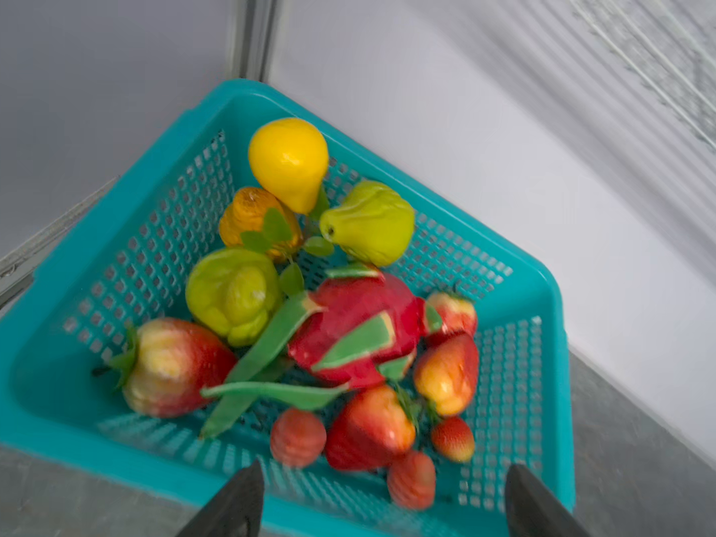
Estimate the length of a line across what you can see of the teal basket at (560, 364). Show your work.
Actual size ≈ 36.2 cm
Edge pixels: (62, 240), (571, 408)
Size in the image = √((571 - 62)² + (408 - 240)²) = 536 px
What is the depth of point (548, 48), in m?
0.292
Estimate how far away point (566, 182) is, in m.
0.361
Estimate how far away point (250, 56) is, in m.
0.380
